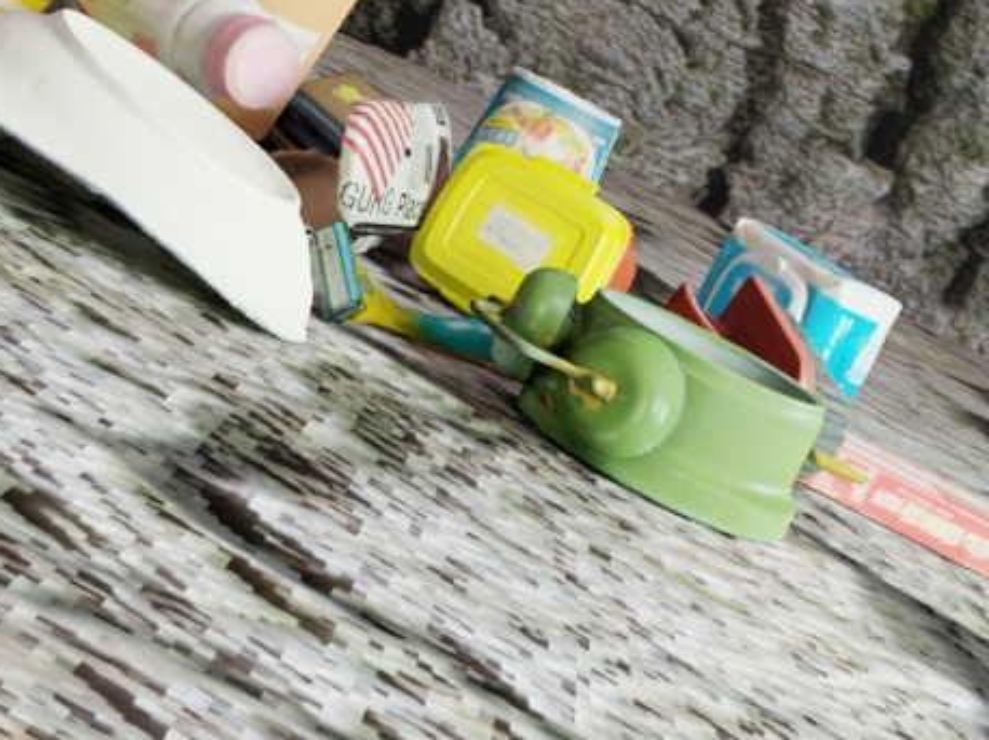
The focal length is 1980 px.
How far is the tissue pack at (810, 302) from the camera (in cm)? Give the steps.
Edges: (714, 258), (879, 354)
Physical span parallel to the image plane: about 11.3 cm
Span in pixels = sqrt((879 - 714)^2 + (354 - 258)^2) = 191 px
Depth = focal length * physical span / span in pixels = 1980 * 11.3 / 191 = 117.1 cm
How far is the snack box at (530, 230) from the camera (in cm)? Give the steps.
Edges: (415, 236), (633, 236)
Physical span parallel to the image plane: about 10.3 cm
Span in pixels = 633 - 415 = 218 px
Depth = focal length * physical span / span in pixels = 1980 * 10.3 / 218 = 93.6 cm
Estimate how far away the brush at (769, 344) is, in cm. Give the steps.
Edges: (683, 284), (859, 482)
Physical span parallel to the image plane: about 12.5 cm
Span in pixels = sqrt((859 - 683)^2 + (482 - 284)^2) = 265 px
Depth = focal length * physical span / span in pixels = 1980 * 12.5 / 265 = 93.4 cm
